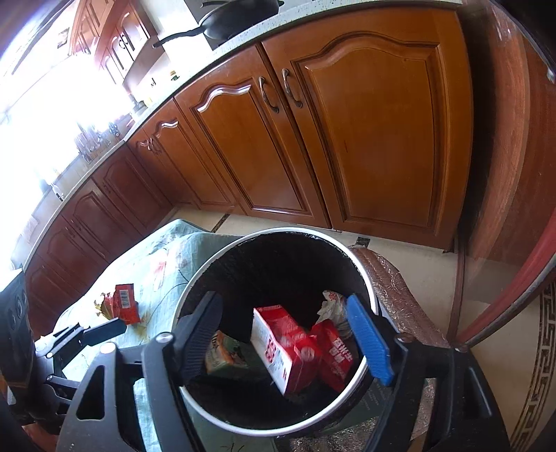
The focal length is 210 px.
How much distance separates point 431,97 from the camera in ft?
0.971

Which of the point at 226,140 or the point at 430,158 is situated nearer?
the point at 430,158

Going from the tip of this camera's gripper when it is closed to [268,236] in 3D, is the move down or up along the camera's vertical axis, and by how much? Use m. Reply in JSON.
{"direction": "up", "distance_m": 0.039}

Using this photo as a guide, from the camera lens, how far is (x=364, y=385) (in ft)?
0.406

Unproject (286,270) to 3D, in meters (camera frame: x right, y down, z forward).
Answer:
(0.004, 0.037, 0.255)

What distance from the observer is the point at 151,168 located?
121.6cm

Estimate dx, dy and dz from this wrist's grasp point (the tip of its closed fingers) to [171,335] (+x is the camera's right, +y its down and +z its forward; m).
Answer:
(-0.046, 0.002, -0.057)

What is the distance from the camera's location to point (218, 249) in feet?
1.150

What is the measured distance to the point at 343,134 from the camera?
49.3 cm

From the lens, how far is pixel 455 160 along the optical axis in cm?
37.2

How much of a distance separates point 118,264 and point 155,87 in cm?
170.6

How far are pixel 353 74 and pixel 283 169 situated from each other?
39.6cm

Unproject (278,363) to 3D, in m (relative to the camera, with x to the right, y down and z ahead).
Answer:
(-0.004, 0.110, 0.168)

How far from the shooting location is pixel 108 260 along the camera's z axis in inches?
47.00

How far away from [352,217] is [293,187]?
23.0 cm

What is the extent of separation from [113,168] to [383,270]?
1.664m

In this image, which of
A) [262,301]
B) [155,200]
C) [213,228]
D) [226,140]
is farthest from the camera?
[155,200]

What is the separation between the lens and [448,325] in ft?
1.470

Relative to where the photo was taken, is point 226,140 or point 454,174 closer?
point 454,174

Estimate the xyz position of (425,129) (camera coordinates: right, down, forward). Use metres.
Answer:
(0.326, -0.251, 0.365)

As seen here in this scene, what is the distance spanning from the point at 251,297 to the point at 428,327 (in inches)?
14.07

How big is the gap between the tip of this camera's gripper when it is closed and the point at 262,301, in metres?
0.149

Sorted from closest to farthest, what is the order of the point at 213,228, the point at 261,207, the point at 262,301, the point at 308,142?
the point at 262,301 → the point at 308,142 → the point at 261,207 → the point at 213,228

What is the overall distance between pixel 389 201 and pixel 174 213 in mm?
1467

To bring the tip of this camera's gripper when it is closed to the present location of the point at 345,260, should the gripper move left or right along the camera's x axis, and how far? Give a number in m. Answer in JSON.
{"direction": "right", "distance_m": 0.055}

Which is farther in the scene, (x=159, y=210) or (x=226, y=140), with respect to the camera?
(x=159, y=210)

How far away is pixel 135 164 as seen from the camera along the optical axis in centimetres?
122.4
